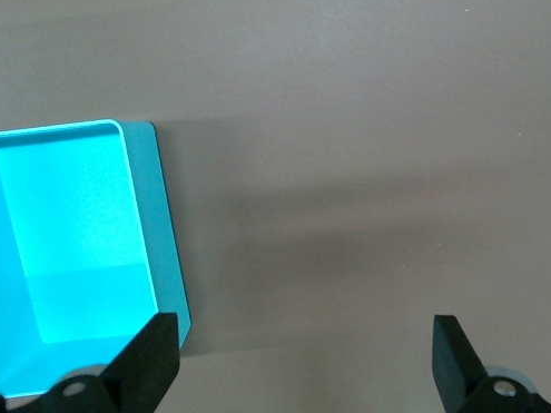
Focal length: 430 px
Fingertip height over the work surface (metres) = 0.415
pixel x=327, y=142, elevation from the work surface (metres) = 0.000
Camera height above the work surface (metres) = 0.565
